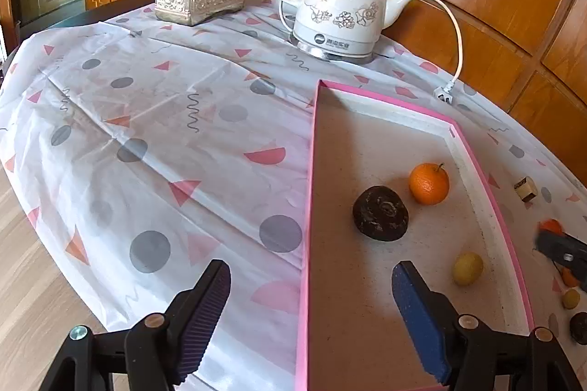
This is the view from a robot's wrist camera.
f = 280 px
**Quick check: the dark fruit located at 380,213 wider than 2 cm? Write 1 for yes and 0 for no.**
1

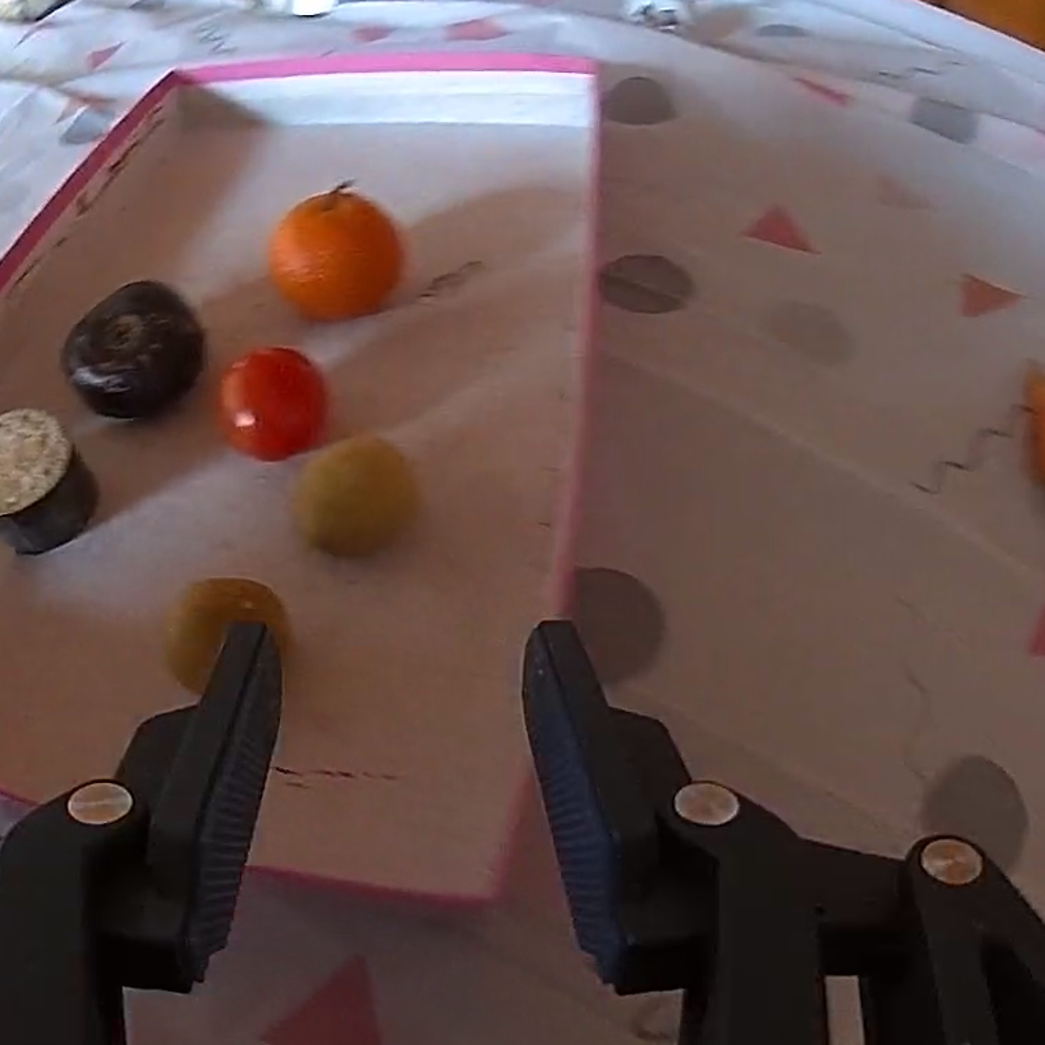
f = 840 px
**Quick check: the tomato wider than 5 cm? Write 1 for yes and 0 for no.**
0

